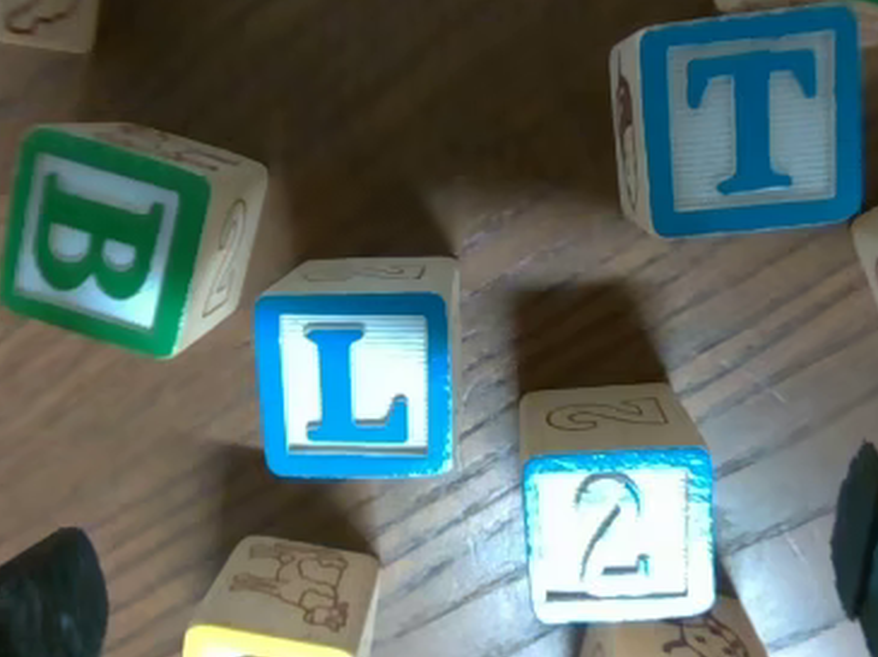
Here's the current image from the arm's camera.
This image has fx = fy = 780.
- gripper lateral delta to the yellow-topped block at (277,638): Left by 0.030 m
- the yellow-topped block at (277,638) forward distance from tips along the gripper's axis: 0.023 m
